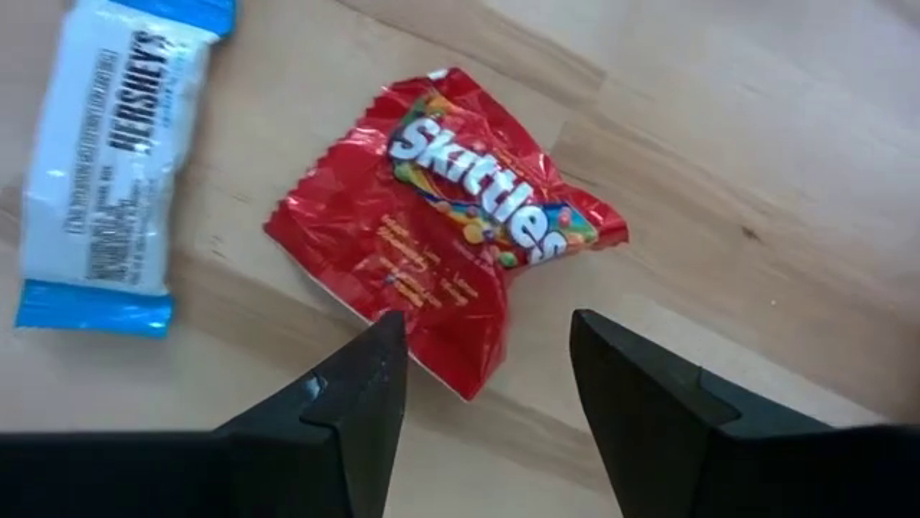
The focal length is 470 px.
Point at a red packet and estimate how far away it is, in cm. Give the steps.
Pixel: (460, 251)
Endpoints: (363, 317), (530, 137)
Apparent size = √((530 - 363)² + (317 - 137)²) = 246 px
Real size ≈ 6.7 cm
Distance from the camera = focal length × real size / apparent size = 470 × 6.7 / 246 = 12.8 cm
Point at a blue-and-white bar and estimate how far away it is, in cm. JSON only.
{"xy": [124, 151], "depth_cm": 11.3}
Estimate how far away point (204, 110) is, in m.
0.13
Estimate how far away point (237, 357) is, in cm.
12.9
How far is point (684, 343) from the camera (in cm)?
14.1
